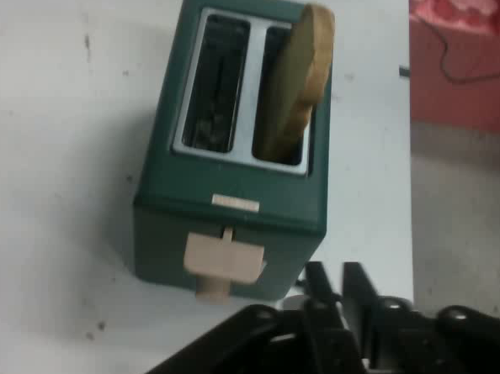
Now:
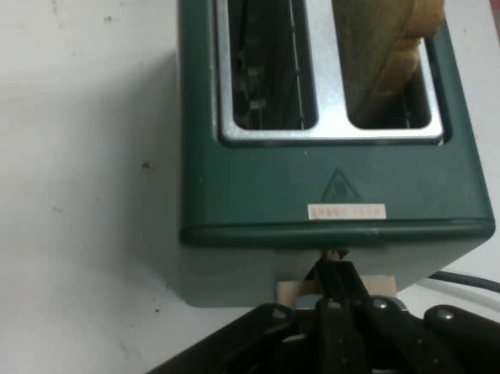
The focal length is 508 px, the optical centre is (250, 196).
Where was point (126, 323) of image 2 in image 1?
[89, 285]
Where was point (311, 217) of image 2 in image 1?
[213, 201]
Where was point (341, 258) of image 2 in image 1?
[232, 235]
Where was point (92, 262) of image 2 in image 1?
[74, 238]
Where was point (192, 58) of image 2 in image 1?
[166, 101]
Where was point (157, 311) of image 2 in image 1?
[113, 279]
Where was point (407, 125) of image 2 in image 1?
[292, 166]
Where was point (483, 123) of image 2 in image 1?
[385, 195]
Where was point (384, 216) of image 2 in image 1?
[257, 210]
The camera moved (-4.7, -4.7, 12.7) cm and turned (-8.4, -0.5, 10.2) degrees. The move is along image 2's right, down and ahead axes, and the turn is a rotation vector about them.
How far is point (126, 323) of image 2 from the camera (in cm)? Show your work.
Same point in image 1: (89, 285)
Lens distortion: small
With the camera's turn undone = (89, 285) rotated by (8.4, 0.5, -10.2) degrees = (108, 236)
Shift in y = 236 - 323 = -87 px
Pixels from centre = 236 - 196 = 40 px
Depth = (focal length * move down - pixels from centre * move ahead) / shift = (508 * (-4.7) - 40 * 12.7) / (-87) = (-2387.6 - 508) / (-87) = -2895.6 / (-87) = 33.3 cm
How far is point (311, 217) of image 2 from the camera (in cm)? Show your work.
Same point in image 1: (213, 201)
Lens distortion: small
With the camera's turn undone = (213, 201) rotated by (8.4, 0.5, -10.2) degrees = (212, 133)
Shift in x = 212 - 311 = -99 px
Pixels from centre = 212 - 250 = -38 px
Depth = (focal length * move right - pixels from centre * move ahead) / shift = (508 * (-4.7) - (-38) * 12.7) / (-99) = (-2387.6 - (-482.6)) / (-99) = -1905 / (-99) = 19.2 cm
